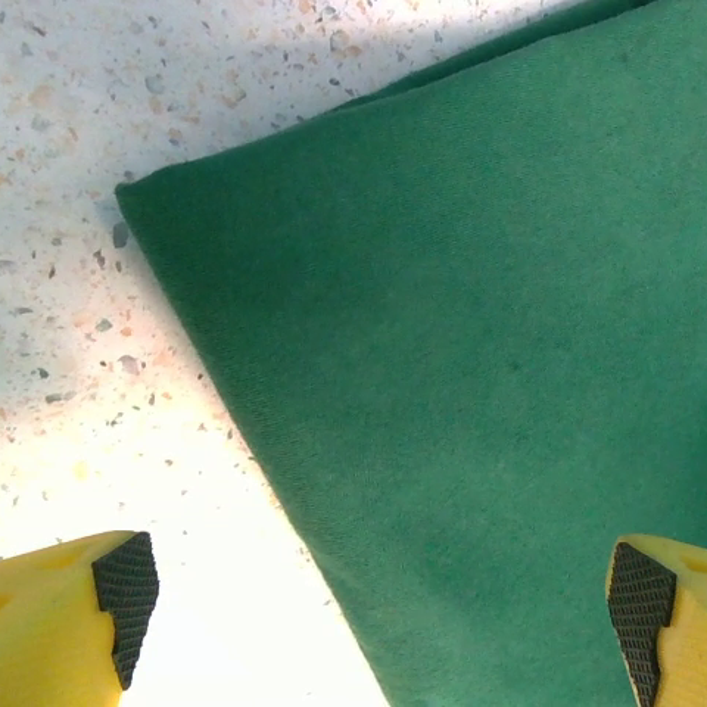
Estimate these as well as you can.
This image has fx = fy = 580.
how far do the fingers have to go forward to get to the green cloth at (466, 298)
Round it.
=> Around 8 centimeters forward.
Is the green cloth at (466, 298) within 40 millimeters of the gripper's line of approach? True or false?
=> true
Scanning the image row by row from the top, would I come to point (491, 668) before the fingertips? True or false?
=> False.
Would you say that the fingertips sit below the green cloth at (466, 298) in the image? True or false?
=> True.
